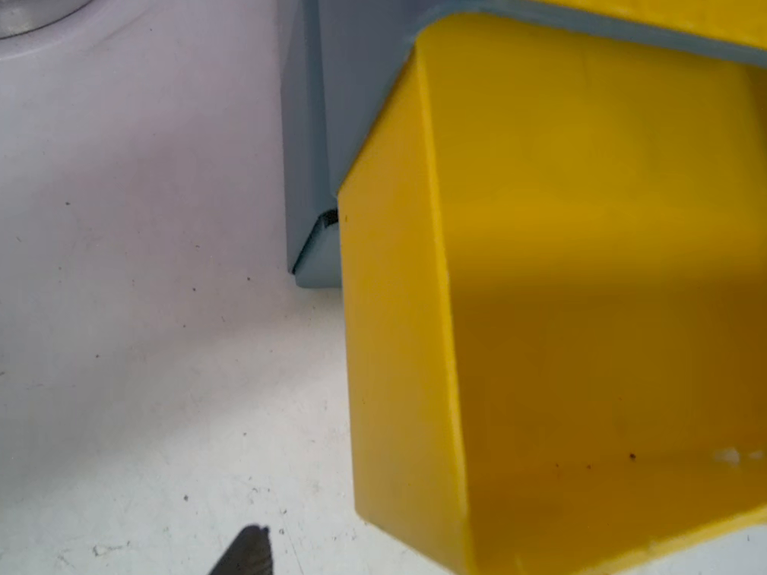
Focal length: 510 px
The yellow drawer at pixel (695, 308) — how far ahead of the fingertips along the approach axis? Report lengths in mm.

The remaining forward travel before the fingers are even with the yellow drawer at pixel (695, 308) is 77 millimeters.

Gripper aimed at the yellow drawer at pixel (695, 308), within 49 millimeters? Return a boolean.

False

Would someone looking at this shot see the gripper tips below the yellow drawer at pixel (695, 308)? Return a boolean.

True.

